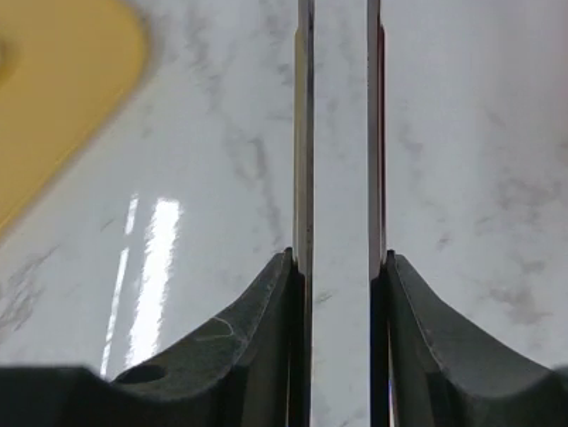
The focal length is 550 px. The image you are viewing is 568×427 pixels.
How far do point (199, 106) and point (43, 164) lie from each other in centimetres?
10.9

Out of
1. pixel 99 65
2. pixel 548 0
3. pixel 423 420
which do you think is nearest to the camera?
pixel 423 420

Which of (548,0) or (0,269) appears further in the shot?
(0,269)

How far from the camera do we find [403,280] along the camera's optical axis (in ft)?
0.387

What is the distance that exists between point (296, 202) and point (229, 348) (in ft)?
0.891

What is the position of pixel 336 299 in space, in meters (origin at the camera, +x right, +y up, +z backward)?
(0.035, -0.055, -0.359)

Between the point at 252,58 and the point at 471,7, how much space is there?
0.145 m

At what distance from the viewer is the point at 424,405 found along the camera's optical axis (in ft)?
0.237

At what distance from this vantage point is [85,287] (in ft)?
1.250

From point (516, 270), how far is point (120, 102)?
0.916ft

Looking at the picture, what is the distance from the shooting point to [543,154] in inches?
13.32

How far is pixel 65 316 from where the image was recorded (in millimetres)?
384

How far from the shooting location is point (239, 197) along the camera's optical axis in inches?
14.33

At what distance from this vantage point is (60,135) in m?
0.374

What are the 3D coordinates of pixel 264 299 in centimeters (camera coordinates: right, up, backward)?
(-0.3, -1.7, -11.0)

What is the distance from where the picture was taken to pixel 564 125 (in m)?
0.335

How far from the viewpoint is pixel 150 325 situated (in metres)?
0.376

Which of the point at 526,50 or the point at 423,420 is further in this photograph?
the point at 526,50

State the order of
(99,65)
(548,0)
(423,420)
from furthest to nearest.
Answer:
(99,65), (548,0), (423,420)

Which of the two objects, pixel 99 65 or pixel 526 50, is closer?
pixel 526 50

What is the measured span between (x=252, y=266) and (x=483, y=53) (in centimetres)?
20.4

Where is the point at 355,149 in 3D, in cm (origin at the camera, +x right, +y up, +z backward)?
(4.6, 4.2, -35.3)

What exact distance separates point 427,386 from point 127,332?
0.336m
